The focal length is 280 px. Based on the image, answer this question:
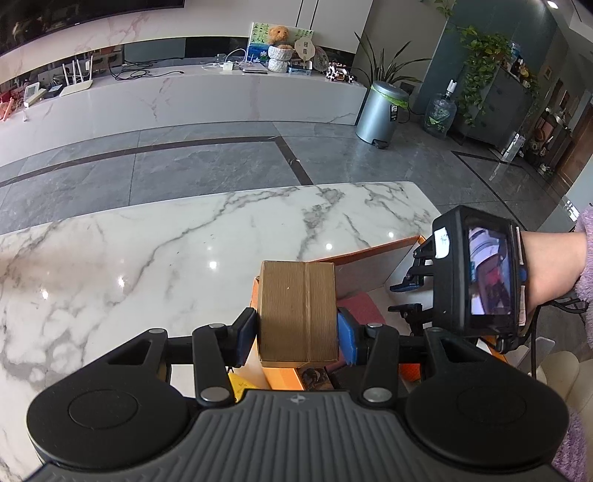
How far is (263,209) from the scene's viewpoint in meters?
0.46

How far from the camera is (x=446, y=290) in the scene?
0.17 metres

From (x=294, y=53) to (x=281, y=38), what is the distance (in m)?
0.14

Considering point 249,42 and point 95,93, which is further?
point 249,42

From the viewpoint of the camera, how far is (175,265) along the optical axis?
355mm

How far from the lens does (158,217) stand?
0.40 meters

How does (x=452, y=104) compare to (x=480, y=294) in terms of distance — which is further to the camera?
(x=452, y=104)

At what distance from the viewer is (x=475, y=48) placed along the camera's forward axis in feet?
5.07

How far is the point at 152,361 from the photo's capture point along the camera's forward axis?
6.9cm

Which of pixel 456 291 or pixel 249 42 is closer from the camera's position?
pixel 456 291

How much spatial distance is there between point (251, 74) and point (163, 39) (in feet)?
2.04

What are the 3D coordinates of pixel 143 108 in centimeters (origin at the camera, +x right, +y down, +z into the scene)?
(-83.3, -75.7, 119.1)

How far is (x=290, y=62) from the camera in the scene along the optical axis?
1.42 meters

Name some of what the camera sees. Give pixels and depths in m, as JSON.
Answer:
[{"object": "orange bin", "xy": [370, 252], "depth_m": 0.292}]

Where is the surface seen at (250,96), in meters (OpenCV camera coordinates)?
(-0.269, -0.874, 1.408)

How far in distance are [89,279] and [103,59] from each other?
1551 millimetres

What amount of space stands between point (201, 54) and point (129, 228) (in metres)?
1.54

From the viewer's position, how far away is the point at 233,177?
3.800ft
